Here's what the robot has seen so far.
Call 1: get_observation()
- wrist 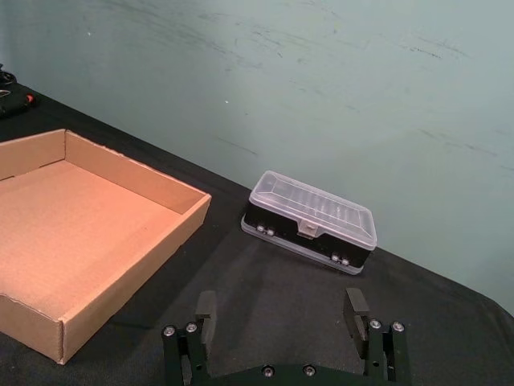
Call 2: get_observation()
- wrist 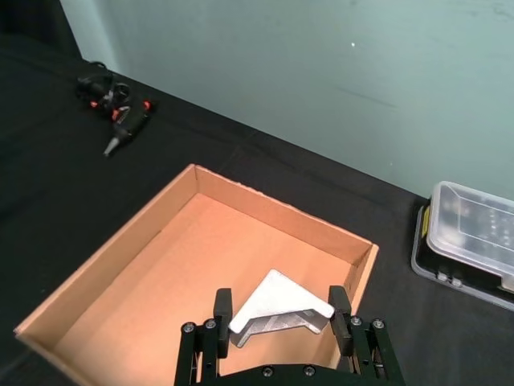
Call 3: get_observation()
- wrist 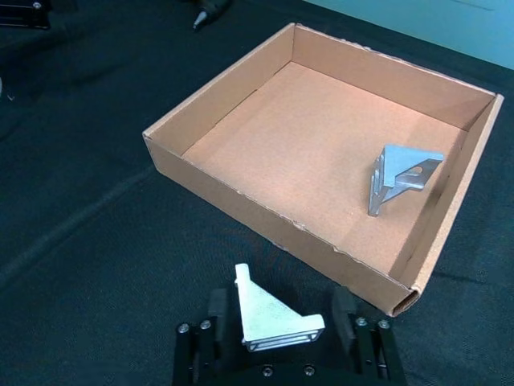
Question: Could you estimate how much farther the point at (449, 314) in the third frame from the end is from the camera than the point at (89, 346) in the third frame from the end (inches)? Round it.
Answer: 6 inches

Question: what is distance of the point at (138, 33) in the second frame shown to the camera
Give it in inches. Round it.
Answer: 33 inches

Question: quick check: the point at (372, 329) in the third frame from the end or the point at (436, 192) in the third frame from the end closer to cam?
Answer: the point at (372, 329) in the third frame from the end

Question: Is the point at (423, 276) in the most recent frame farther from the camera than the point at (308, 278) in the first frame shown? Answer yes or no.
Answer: no

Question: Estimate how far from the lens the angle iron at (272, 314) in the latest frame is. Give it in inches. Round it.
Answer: 6 inches

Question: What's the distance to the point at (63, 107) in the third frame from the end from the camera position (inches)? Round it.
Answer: 21 inches

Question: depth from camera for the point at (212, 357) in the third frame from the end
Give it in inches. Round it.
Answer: 9 inches

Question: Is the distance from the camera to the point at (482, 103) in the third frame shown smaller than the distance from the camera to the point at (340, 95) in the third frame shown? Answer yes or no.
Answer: yes

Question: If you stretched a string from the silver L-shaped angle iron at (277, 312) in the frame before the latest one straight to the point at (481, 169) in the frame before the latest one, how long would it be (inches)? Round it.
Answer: 24 inches

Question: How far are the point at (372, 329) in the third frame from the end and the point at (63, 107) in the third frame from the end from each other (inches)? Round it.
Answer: 23 inches

